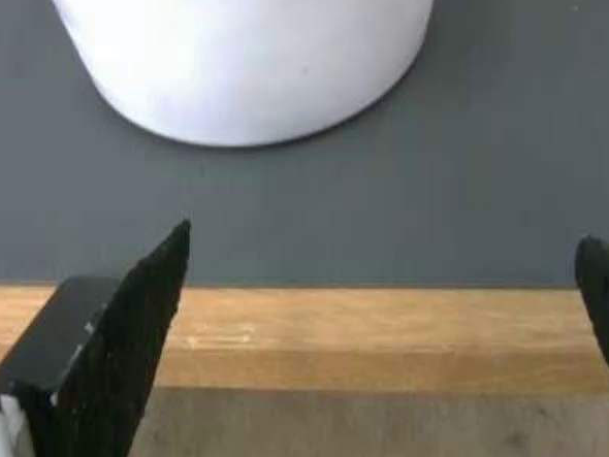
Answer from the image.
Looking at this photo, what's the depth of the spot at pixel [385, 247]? 8.0 inches
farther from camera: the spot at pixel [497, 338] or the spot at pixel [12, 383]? the spot at pixel [497, 338]
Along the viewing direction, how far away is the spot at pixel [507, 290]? 7.4 inches
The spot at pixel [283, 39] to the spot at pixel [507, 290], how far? 4.5 inches
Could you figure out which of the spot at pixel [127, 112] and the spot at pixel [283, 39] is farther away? the spot at pixel [127, 112]
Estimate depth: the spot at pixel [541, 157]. 9.0 inches
